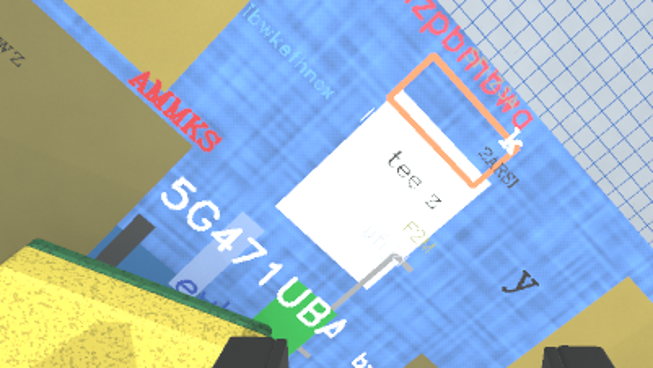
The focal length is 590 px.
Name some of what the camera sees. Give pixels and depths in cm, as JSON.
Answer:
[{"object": "sponge", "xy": [95, 350], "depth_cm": 21.0}]

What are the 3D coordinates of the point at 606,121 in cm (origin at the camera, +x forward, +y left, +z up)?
(86.0, -42.8, 9.7)

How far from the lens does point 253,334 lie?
22.1 cm

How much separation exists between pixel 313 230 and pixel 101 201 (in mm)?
76

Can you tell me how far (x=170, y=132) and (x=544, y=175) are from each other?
0.431 feet

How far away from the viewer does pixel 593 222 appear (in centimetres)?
20.5

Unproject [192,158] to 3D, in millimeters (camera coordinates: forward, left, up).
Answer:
(211, 46, 9)

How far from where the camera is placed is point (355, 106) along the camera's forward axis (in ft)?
0.654

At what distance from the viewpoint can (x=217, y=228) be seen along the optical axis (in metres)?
0.219

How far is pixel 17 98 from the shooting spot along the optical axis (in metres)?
0.209

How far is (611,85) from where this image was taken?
0.842 meters

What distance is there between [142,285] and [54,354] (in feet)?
0.116

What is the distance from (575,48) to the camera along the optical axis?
0.830 meters

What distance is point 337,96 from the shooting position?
7.83 inches
